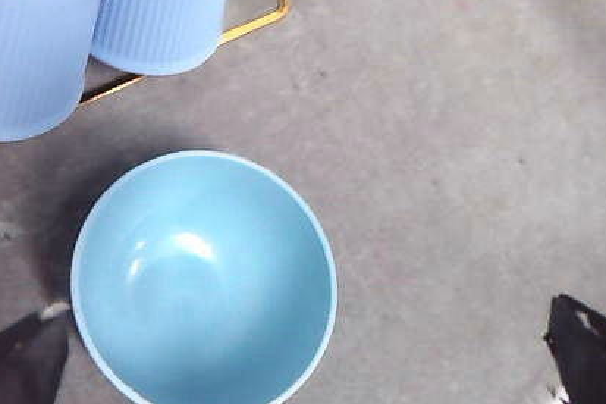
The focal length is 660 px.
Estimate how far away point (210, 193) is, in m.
0.336
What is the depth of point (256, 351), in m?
0.323
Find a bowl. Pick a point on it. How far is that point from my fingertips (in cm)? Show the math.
Where the fingertips would meet: pixel (315, 319), depth ≈ 12.3 cm
Bowl: pixel (203, 284), depth ≈ 34.1 cm
Ahead = object depth - fingertip depth = 34.1 - 12.3 = 21.8 cm
Right of the fingertips ≈ -5.6 cm
Down from the fingertips ≈ 3.4 cm
Straight-line distance = sqrt(ahead^2 + right^2 + down^2) = sqrt(21.8^2 + (-5.6)^2 + 3.4^2) = 22.8 cm
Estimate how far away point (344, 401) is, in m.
0.360
